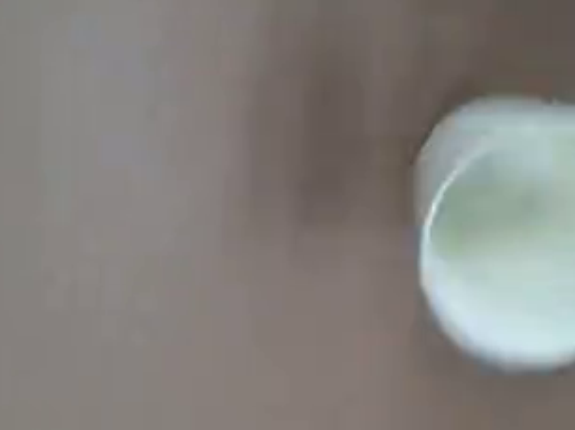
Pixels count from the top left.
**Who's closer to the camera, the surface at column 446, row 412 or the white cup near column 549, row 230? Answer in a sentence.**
The nearer to the camera, of the surface at column 446, row 412 and the white cup near column 549, row 230, is the white cup near column 549, row 230.

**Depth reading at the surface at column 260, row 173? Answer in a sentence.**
The range from the camera to the surface at column 260, row 173 is 28.2 cm.

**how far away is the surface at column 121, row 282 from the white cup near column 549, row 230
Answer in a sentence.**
A straight line from the white cup near column 549, row 230 to the surface at column 121, row 282 would be 16.8 cm long.

